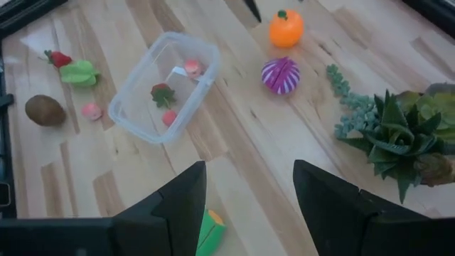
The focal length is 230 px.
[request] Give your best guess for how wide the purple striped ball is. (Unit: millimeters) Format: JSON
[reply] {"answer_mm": 54}
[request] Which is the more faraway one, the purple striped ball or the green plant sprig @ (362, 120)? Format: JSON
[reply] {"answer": "purple striped ball"}
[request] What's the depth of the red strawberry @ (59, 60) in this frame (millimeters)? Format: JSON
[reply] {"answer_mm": 463}
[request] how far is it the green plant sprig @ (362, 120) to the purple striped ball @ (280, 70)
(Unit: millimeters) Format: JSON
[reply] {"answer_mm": 123}
